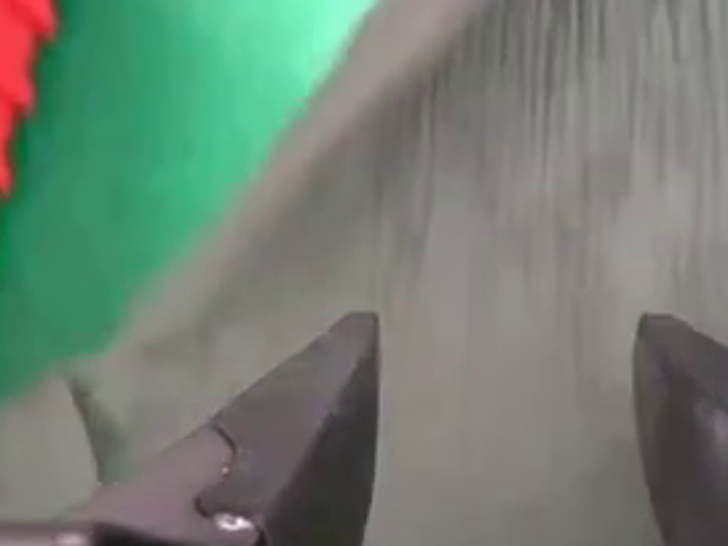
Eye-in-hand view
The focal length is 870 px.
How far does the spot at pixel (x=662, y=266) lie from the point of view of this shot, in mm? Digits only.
258

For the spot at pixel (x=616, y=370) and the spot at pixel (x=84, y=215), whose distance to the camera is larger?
spot at pixel (x=84, y=215)

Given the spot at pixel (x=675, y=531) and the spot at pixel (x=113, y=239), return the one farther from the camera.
spot at pixel (x=113, y=239)

